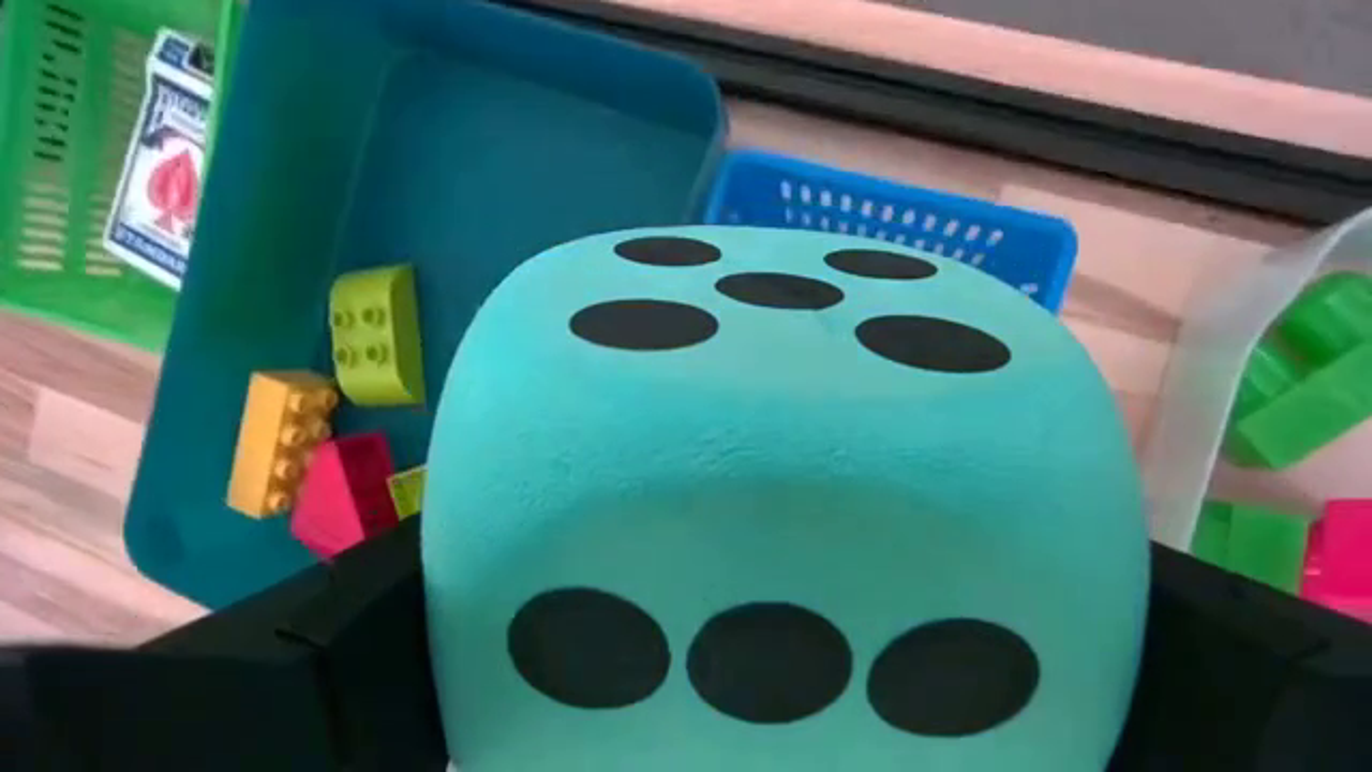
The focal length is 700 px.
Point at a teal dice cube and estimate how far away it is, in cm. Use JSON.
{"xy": [787, 532], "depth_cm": 6.1}
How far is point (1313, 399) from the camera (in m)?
0.210
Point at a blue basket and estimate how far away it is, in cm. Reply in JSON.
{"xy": [779, 191], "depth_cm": 24.1}
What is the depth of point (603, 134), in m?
0.293
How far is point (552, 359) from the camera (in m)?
0.068
